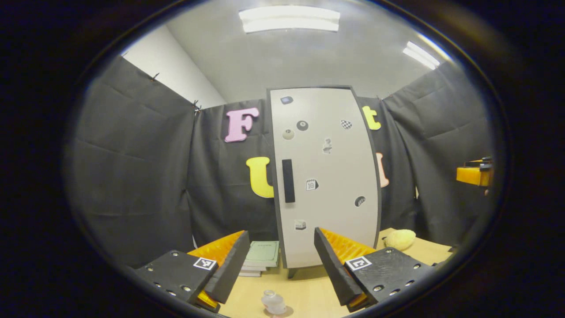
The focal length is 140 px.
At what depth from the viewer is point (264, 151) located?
40.27 inches

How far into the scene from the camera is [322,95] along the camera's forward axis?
525 millimetres

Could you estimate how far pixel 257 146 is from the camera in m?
1.039

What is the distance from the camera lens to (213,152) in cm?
103.0

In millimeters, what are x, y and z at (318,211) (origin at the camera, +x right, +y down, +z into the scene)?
(120, 191, 430)

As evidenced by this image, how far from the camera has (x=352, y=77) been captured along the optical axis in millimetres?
1897

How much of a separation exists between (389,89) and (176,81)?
3700 millimetres

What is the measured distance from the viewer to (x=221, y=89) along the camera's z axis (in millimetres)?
2247

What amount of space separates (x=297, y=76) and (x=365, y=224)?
100.69 inches

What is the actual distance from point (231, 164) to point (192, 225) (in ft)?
2.249

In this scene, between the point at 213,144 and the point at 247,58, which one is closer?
the point at 213,144

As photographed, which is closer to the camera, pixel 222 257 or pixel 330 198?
pixel 222 257

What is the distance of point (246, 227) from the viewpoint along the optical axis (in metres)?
0.888

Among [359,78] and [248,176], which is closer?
[248,176]

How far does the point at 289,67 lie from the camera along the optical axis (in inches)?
72.24

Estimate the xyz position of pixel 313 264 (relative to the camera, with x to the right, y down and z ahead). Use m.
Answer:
(0.122, 0.453, 0.390)

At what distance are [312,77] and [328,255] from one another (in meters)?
2.716
